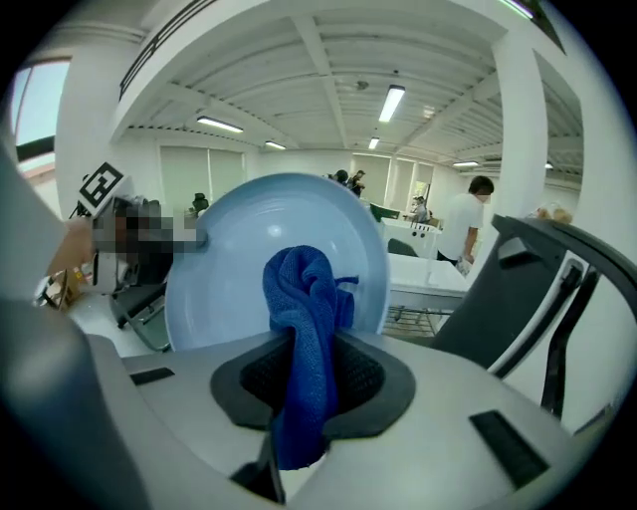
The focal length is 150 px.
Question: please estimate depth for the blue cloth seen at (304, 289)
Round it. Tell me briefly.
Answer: Roughly 0.1 m from the viewpoint.

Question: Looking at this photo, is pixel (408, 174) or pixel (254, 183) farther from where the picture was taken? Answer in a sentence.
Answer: Pixel (408, 174) is farther.

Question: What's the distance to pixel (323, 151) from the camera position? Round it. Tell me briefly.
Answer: 4.7 m, roughly.

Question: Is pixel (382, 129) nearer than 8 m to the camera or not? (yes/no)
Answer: yes

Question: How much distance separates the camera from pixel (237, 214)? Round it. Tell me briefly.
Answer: About 0.2 m from the camera.

